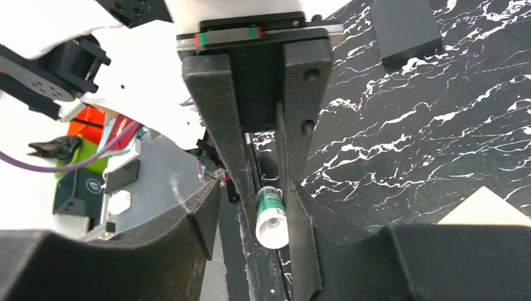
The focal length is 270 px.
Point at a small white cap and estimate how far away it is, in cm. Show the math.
Position in the image: (272, 222)
Edge pixels: (272, 208), (272, 248)
Span in the image = 248 - 208 = 40 px
True span ≈ 2.2 cm
Distance = focal length · true span / span in the image = 270 · 2.2 / 40 = 14.8 cm
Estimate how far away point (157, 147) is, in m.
0.844
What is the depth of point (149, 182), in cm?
79.3
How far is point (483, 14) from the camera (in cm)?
46.2
